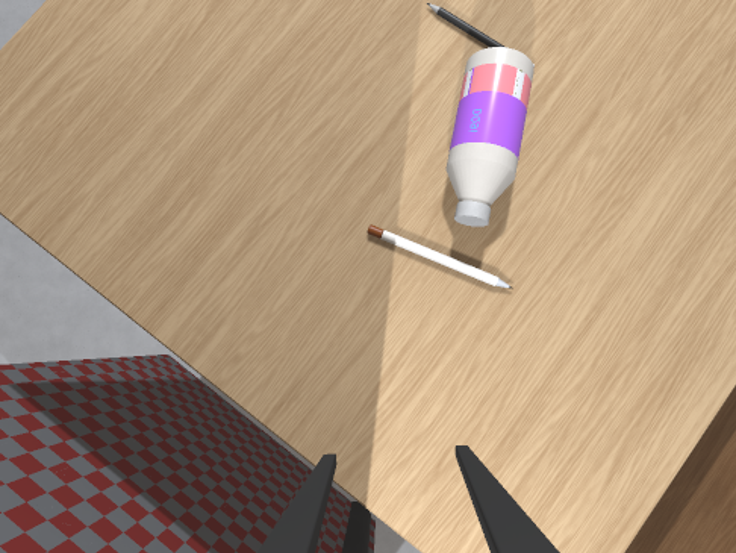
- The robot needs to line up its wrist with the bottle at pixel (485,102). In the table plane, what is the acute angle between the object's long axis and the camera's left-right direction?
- about 78 deg
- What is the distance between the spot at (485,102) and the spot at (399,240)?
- about 137 millimeters
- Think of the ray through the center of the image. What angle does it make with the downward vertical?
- about 8 deg
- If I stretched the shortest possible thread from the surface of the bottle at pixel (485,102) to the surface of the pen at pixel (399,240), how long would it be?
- about 32 millimeters
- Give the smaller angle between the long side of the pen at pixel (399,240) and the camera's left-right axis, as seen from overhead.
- about 23 deg
